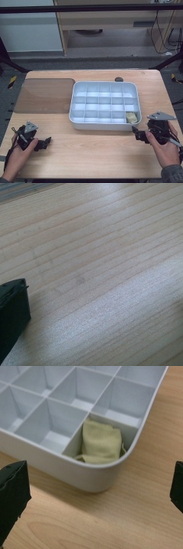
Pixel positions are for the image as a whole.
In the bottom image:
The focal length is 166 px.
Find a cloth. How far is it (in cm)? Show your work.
Pixel: (101, 444)
Endpoints: (82, 440), (122, 446)
Size in pixels = √((122 - 82)² + (446 - 440)²) = 40 px
Actual size ≈ 4.4 cm
Distance from the camera = focal length × actual size / size in pixels = 166 × 4.4 / 40 = 18.3 cm
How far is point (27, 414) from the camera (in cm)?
26.0
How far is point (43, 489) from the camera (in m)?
0.204
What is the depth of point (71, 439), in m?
0.173
